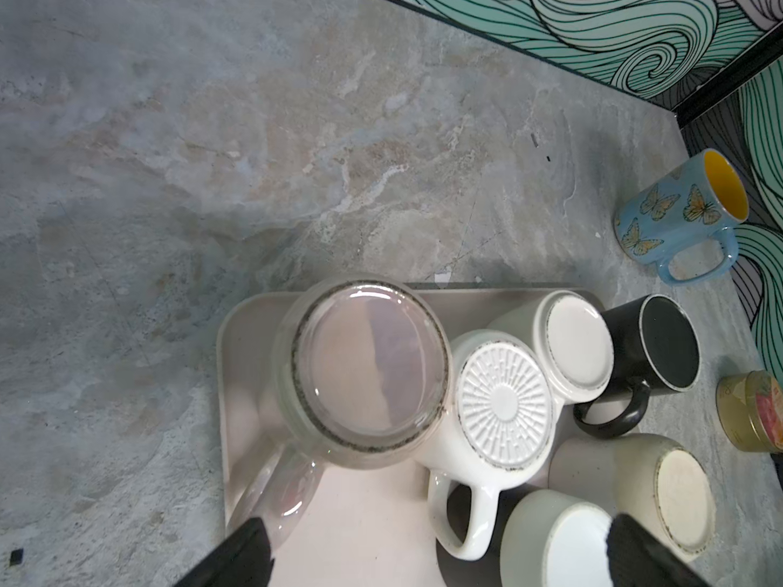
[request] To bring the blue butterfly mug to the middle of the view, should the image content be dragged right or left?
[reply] left
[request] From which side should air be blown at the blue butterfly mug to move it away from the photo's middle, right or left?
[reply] left
